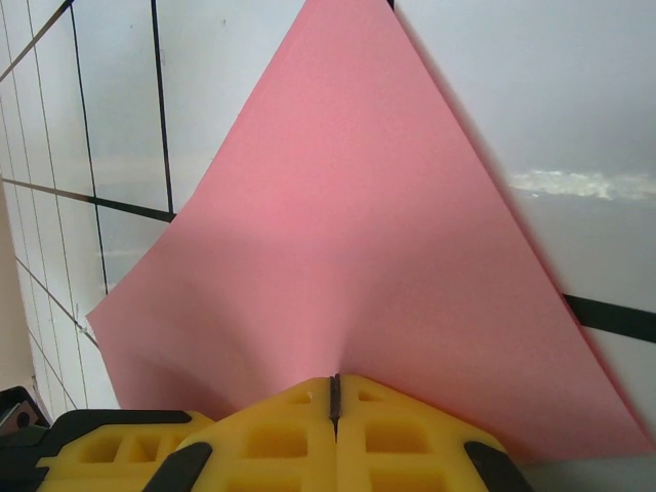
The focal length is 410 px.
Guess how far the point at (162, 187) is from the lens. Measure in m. 0.154m
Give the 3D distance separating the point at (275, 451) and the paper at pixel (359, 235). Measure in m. 0.044m
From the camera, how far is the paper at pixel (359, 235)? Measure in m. 0.085m
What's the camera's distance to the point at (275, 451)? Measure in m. 0.073m
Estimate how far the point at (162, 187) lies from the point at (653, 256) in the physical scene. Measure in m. 0.149m
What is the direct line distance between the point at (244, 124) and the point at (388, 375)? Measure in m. 0.073m
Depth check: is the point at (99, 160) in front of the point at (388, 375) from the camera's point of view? no
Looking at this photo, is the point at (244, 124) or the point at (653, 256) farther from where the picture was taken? the point at (244, 124)
